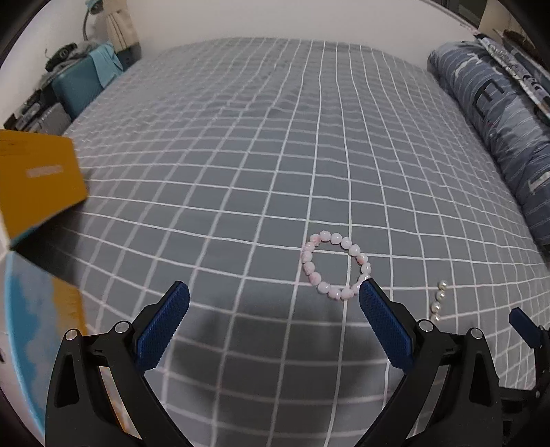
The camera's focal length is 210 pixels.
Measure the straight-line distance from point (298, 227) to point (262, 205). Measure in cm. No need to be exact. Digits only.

5

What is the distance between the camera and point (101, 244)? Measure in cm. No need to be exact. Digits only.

21

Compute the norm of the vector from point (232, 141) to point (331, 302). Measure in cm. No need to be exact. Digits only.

28

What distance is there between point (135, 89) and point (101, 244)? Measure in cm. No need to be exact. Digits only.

66

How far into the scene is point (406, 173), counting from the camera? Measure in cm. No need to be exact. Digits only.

29

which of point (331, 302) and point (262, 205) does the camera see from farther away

point (262, 205)

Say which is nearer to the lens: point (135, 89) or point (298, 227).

point (298, 227)

